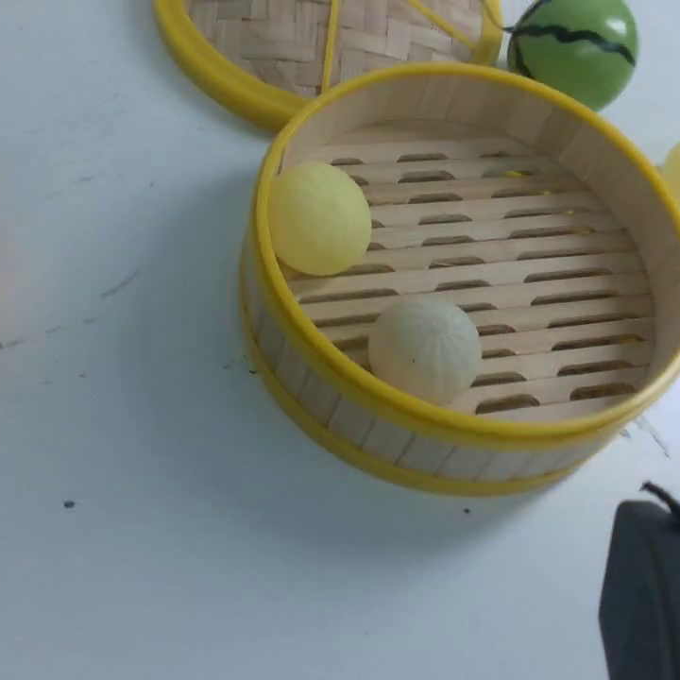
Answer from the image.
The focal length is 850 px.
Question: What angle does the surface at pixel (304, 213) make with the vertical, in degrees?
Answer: 69

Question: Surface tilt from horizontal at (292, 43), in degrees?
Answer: 17

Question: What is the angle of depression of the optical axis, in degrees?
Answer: 57

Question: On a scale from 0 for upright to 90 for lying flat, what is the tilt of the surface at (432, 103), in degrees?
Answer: 6

